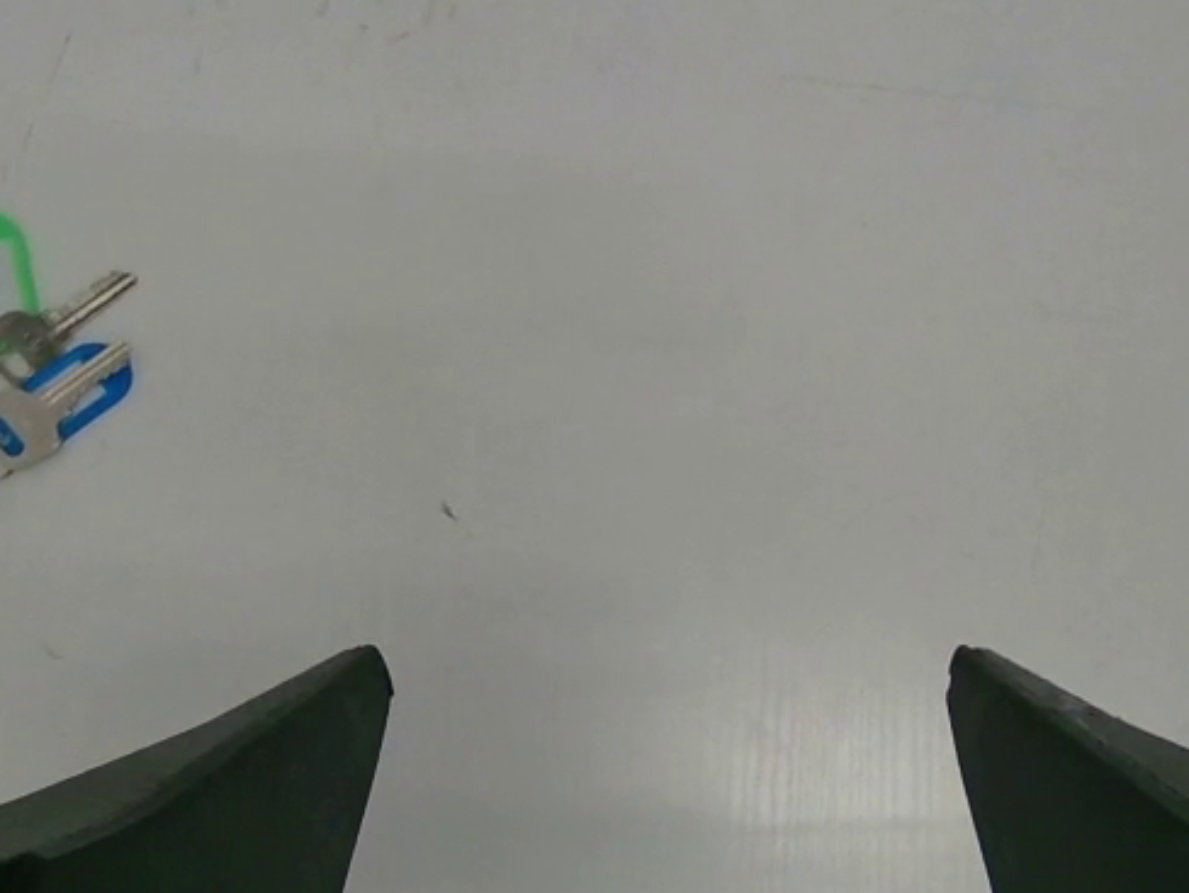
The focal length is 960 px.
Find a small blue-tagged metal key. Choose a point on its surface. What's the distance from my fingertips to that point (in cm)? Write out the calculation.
Where the fingertips would meet: pixel (664, 668), depth ≈ 14.9 cm
Small blue-tagged metal key: pixel (27, 419), depth ≈ 30.4 cm
Ahead = object depth - fingertip depth = 30.4 - 14.9 = 15.5 cm
Right of the fingertips ≈ -20.6 cm
Down from the fingertips ≈ -6.1 cm
Distance = √(ahead² + right² + down²) = √(15.5² + (-20.6)² + (-6.1)²) = 26.5 cm
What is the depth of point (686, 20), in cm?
35.5
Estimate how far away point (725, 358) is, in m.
0.33
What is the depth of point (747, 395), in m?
0.33
